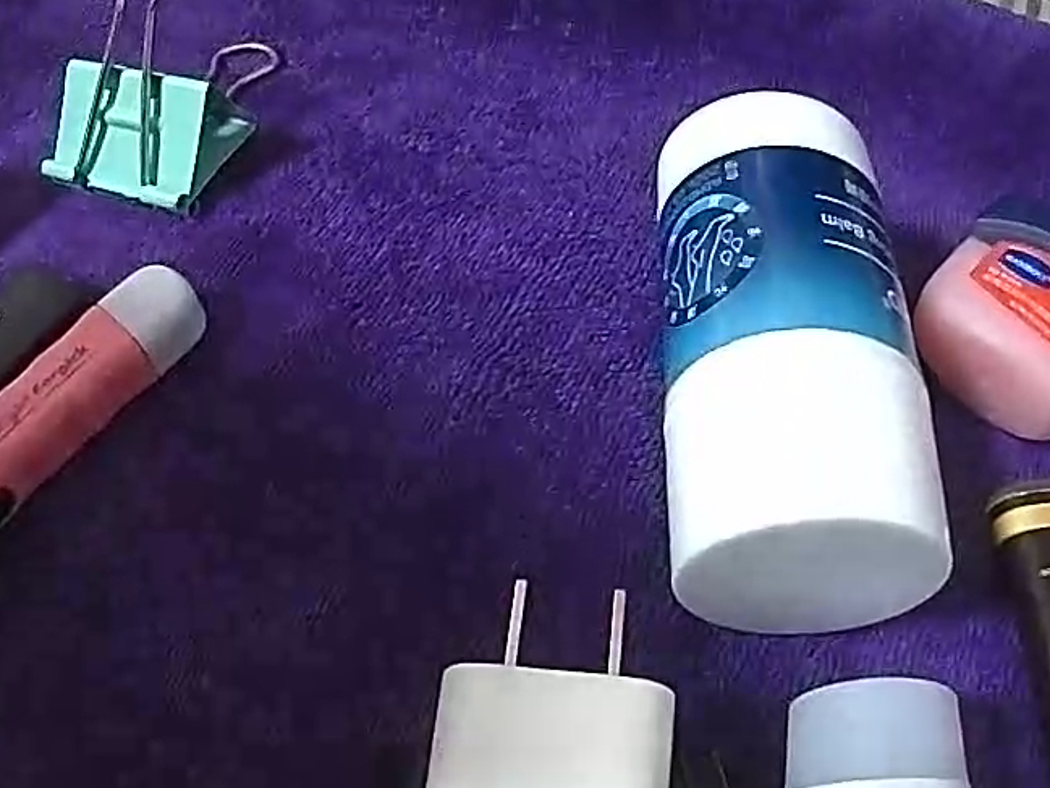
Someone behind the camera has a finger on the white charger cube near x=544, y=787. Should I tell them to slide it right or left to reach the white-capped bottle near x=806, y=495?
Answer:
right
Starting at the white-capped bottle near x=806, y=495 and applying the offset to the white charger cube near x=544, y=787 twice, on which side of the white charger cube near x=544, y=787 do you land, left or right?
Answer:
left
Right or left: which direction should I push the purple towel near x=50, y=780 to widen its gap from the photo's centre line?
Answer:
left
To centre the purple towel near x=50, y=780 by extending the frame, which side should I extend, right or left?
Answer:
left
